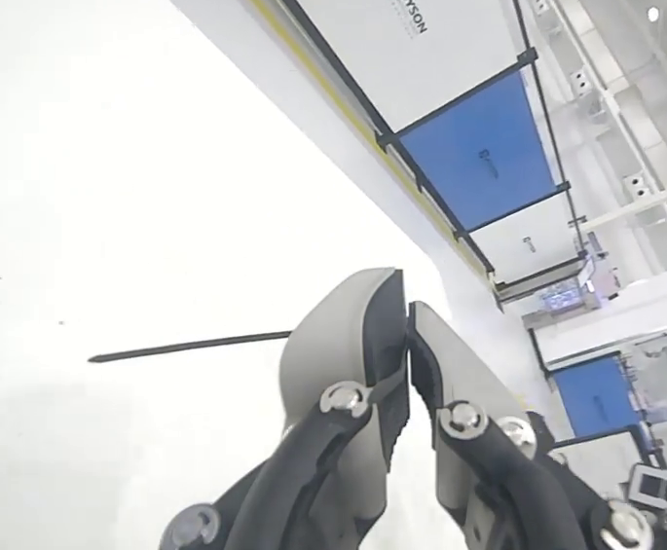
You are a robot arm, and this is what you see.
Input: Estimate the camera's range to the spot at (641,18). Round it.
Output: 420 cm
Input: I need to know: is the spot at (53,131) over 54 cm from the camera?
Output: no
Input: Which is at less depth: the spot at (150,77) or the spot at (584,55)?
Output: the spot at (150,77)
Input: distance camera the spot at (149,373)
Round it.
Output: 24 cm
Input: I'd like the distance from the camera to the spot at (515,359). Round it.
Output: 336 cm
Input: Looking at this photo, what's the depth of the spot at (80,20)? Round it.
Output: 30 cm
